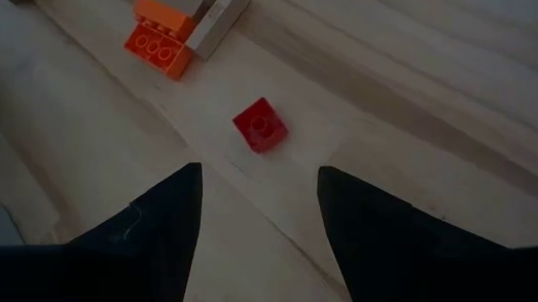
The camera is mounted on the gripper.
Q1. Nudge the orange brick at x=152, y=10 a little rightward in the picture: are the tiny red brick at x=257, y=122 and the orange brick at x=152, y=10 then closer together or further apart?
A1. closer together

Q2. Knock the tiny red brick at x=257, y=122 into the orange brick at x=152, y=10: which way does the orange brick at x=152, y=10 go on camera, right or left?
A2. left

